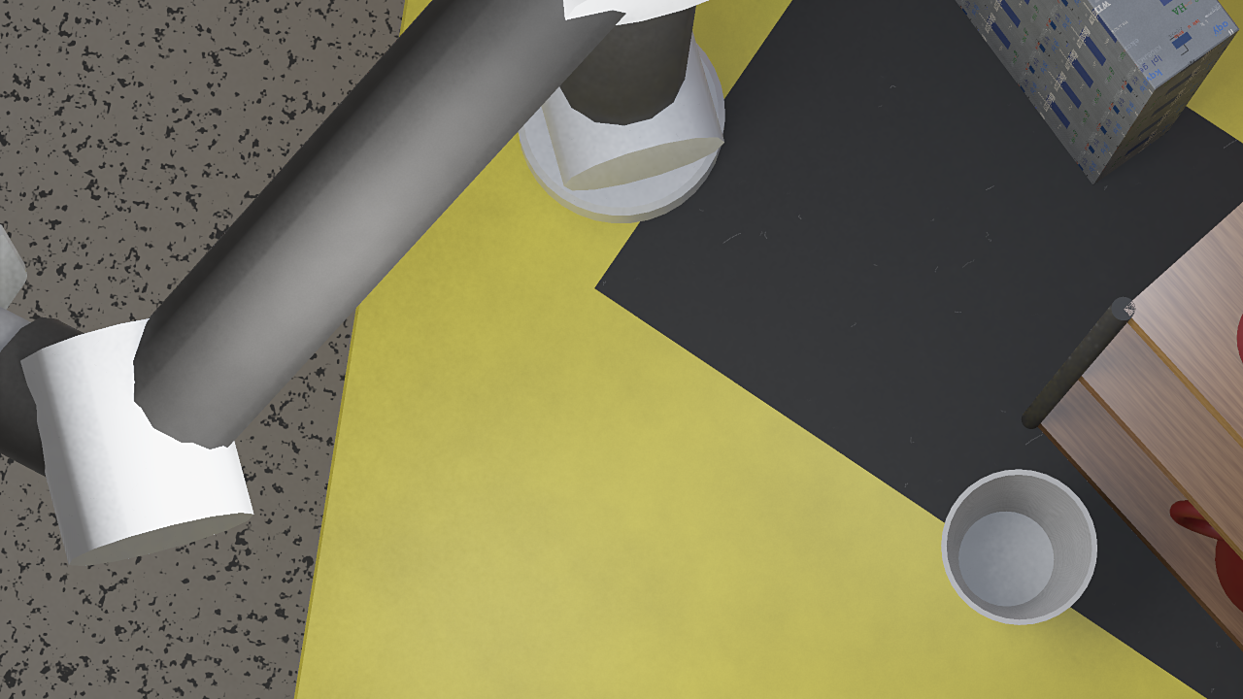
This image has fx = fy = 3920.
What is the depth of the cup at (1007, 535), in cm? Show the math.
Real size ≈ 8.7 cm
Opposite edges: (964, 492), (1074, 602)
Size in pixels = √((1074 - 964)² + (602 - 492)²) = 156 px
Depth = focal length · real size / size in pixels = 3920 · 8.7 / 156 = 218.6 cm
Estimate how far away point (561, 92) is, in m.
2.16
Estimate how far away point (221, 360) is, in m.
1.86
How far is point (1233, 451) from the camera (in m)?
2.06
